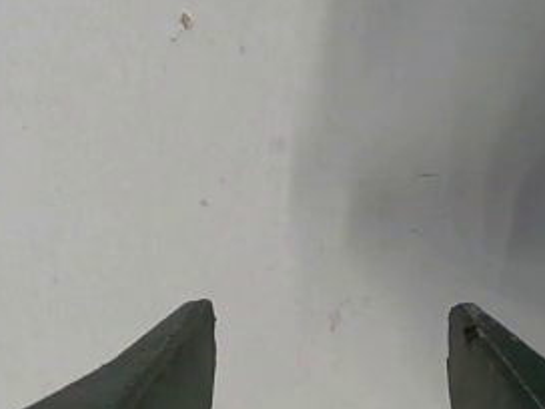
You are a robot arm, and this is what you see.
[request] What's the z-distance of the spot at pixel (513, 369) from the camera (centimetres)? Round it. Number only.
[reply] 10
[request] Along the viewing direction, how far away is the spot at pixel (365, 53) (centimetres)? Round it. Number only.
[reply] 16
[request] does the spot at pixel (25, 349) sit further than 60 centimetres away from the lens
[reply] No.
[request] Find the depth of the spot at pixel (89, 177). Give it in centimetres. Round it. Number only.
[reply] 24
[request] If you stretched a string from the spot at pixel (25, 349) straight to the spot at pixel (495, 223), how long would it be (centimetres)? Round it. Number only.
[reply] 21
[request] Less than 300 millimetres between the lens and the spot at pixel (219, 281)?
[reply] Yes.
